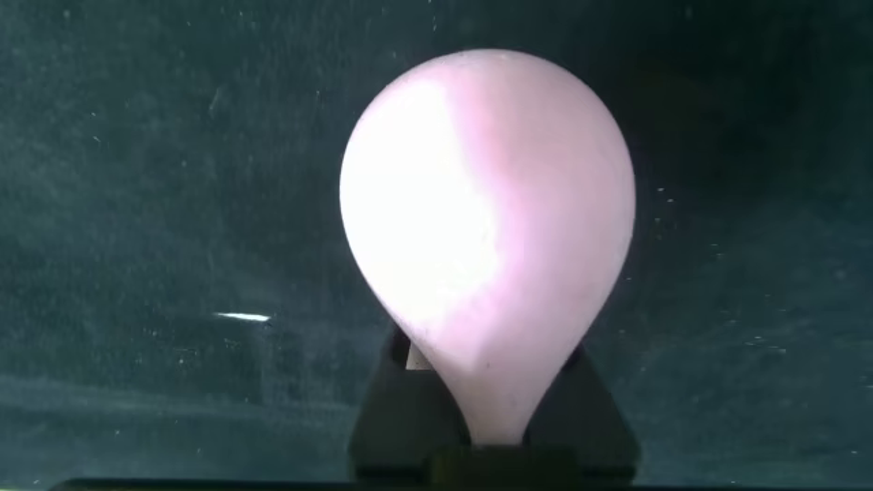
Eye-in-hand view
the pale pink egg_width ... 5.6 centimetres.
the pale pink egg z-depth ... 7.3 centimetres.
